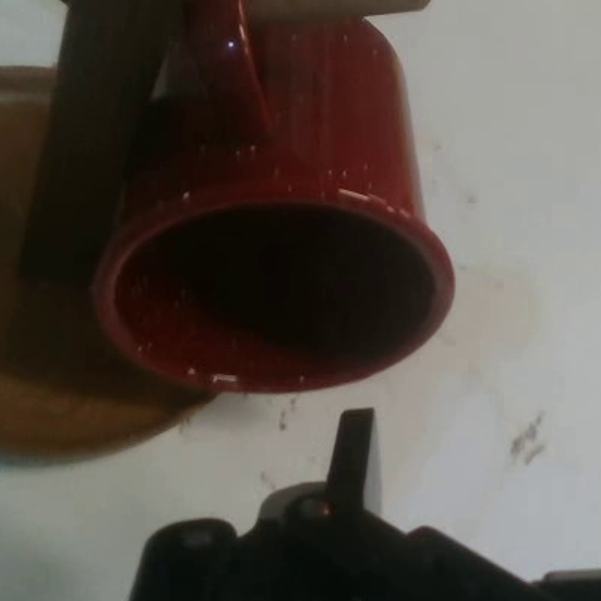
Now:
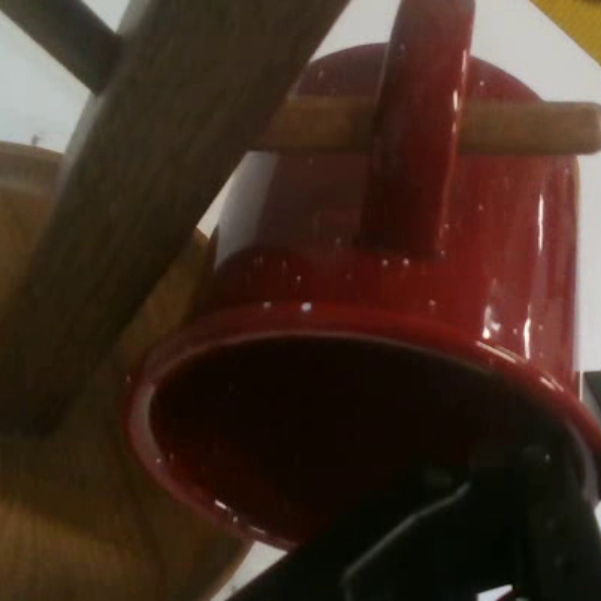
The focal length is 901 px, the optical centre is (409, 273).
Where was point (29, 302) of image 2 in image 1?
[49, 167]
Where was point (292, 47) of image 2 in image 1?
out of view
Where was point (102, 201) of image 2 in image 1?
[82, 81]
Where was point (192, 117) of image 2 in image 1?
[126, 10]
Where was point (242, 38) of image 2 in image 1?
out of view
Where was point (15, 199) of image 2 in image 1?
[41, 110]
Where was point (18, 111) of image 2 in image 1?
[37, 42]
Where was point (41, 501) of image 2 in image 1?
[85, 328]
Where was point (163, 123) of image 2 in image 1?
[109, 17]
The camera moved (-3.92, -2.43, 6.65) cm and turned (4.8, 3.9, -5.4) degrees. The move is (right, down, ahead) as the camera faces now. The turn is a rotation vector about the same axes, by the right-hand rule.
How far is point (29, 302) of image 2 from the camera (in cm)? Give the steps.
Match in image 1: (49, 167)
Lens distortion: small
Corrected for the turn = (49, 167) rotated by (-4.8, -3.9, 5.4) degrees = (-13, 204)
Disparity in y = 204 - 302 = -98 px
Pixels from centre = 204 - 273 = -69 px
Depth = (focal length * move down - pixels from centre * move ahead) / disparity = (901 * (-2.43) - (-69) * 6.65) / (-98) = (-2189.43 - (-458.85)) / (-98) = -1730.58 / (-98) = 17.7 cm
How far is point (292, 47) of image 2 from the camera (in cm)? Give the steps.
Match in image 1: out of view, so can't triangulate
Estimated depth ≈ 12.6 cm
